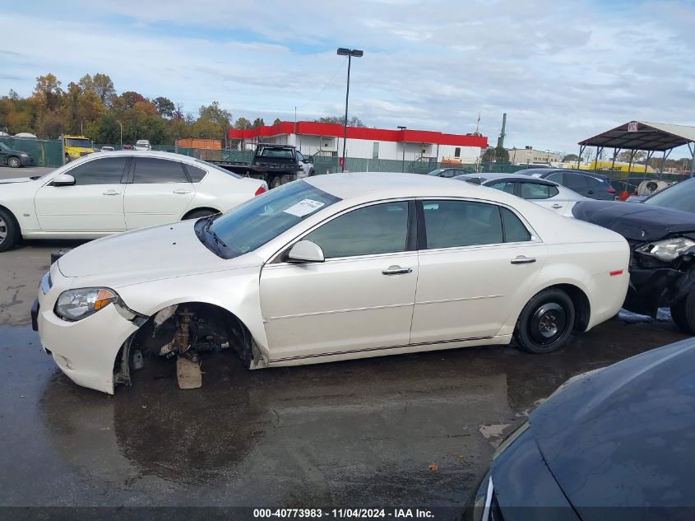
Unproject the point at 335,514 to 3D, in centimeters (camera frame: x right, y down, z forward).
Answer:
(-6, 129, 264)

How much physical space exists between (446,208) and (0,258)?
6585 mm

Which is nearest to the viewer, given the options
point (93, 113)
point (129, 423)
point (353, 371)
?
point (129, 423)

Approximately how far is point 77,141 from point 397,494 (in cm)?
3694

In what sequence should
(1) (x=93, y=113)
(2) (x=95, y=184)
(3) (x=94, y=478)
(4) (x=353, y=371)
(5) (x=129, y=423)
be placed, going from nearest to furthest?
1. (3) (x=94, y=478)
2. (5) (x=129, y=423)
3. (4) (x=353, y=371)
4. (2) (x=95, y=184)
5. (1) (x=93, y=113)

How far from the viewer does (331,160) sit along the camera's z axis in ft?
111

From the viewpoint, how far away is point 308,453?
10.3ft

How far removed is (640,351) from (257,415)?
3.80m

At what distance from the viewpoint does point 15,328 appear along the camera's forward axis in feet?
15.5

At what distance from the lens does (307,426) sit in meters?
3.44

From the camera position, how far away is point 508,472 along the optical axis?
1.81 meters

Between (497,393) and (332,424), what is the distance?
1402mm

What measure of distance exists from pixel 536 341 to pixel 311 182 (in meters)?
2.50

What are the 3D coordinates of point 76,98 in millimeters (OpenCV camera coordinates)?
(-35356, -21171, 67875)

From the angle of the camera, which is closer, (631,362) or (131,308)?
(631,362)

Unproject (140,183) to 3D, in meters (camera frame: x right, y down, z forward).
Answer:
(-3.16, -1.17, 7.92)

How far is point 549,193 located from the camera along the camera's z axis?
10688mm

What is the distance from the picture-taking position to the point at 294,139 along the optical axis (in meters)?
55.5

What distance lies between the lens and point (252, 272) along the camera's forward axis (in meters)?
3.64

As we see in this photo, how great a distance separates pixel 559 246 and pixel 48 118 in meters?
67.3

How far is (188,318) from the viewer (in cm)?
383

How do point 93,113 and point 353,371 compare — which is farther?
point 93,113

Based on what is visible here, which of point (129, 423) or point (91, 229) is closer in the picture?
point (129, 423)
